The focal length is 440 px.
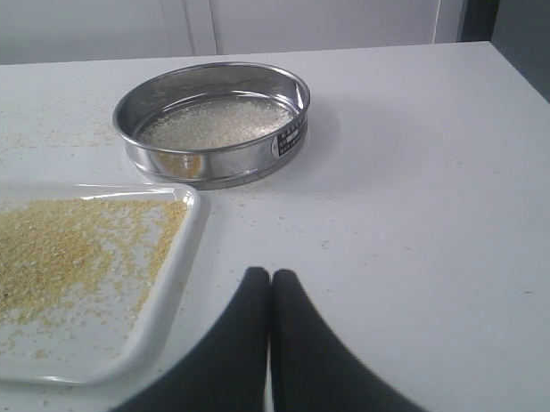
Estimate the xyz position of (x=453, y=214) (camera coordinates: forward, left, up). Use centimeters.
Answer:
(36.3, -14.5, -0.7)

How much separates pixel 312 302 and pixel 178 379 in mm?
246

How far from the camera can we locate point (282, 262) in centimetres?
34.1

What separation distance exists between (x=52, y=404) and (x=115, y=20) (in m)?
0.870

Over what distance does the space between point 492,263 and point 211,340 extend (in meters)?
0.290

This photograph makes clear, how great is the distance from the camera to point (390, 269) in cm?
32.5

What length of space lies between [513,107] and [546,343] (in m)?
0.303

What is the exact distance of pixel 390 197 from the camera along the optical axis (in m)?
0.387

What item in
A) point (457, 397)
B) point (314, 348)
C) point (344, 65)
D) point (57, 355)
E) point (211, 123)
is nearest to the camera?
point (314, 348)

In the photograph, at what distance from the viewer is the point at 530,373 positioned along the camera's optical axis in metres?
0.257

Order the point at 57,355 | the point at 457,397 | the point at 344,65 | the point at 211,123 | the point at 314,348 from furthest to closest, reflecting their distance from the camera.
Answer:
the point at 344,65
the point at 211,123
the point at 57,355
the point at 457,397
the point at 314,348

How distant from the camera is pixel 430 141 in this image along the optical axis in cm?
44.9

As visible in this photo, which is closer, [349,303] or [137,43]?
[349,303]

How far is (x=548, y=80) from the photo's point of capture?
1.702 feet

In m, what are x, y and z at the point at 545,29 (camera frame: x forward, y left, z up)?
(0.533, -0.330, 0.215)

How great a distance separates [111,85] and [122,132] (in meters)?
0.257

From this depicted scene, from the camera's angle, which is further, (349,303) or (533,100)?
(533,100)

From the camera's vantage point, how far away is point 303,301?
97 mm

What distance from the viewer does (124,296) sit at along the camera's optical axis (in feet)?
1.075

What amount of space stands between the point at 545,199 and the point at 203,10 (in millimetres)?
783

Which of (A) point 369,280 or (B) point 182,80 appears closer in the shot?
(A) point 369,280

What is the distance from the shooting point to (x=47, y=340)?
30.5 centimetres

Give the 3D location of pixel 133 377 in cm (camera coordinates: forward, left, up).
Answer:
(27.8, 8.7, -10.6)
